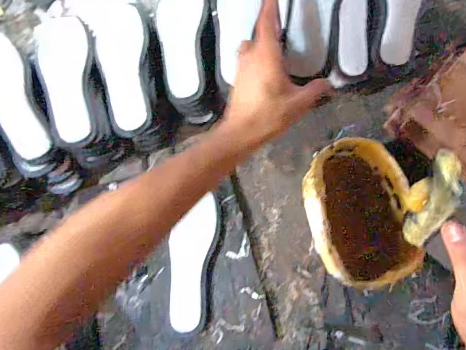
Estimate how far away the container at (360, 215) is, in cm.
56.6
